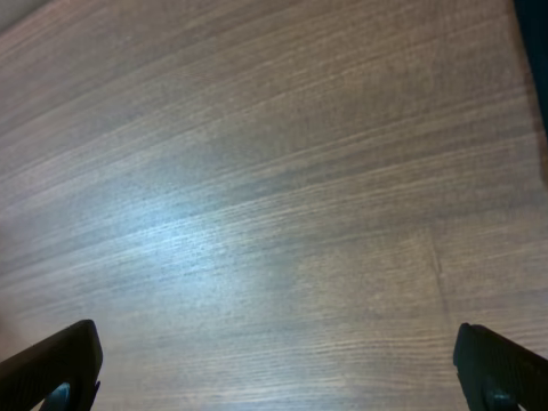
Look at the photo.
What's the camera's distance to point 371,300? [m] Maybe 0.249 m.
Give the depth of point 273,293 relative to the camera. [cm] Maybe 27.6 cm.
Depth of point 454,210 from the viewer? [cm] Somewhere near 22.9 cm.
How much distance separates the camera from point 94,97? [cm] Its depth is about 33.3 cm.
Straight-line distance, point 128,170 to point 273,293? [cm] Somewhere around 16.4 cm.
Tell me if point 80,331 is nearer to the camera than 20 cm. Yes.
